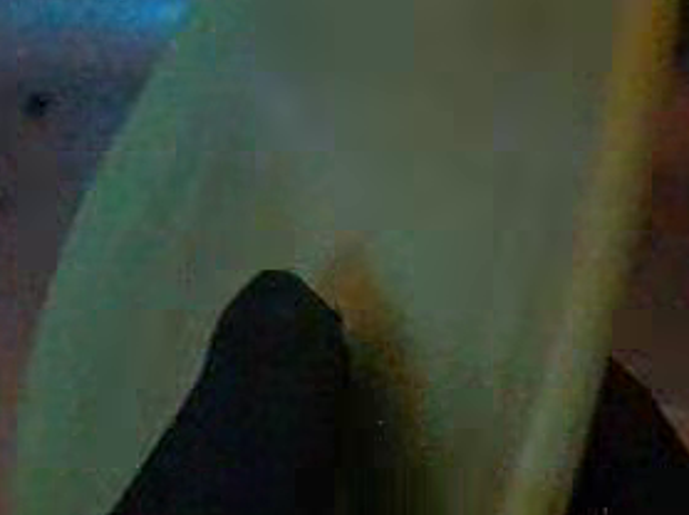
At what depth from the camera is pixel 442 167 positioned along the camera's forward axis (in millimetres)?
93

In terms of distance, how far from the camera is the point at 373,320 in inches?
3.86

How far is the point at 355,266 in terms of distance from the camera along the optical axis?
0.105 metres

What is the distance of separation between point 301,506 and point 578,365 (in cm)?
2.1

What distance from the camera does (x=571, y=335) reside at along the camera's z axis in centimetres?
6.7

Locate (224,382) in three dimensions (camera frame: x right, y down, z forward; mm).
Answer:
(-10, 9, 77)

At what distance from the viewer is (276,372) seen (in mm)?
77

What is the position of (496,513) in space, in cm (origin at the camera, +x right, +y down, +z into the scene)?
(1.0, 1.7, 6.8)

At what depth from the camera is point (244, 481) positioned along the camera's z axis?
0.215 ft

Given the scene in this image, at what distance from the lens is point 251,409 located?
0.072 metres

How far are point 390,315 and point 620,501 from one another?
0.034 m

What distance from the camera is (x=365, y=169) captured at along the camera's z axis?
0.109m

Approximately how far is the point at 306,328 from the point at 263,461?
0.018 metres

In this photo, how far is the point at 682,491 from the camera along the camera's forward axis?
0.068 meters

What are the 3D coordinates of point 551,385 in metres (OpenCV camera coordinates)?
(0.014, 0.008, 0.067)
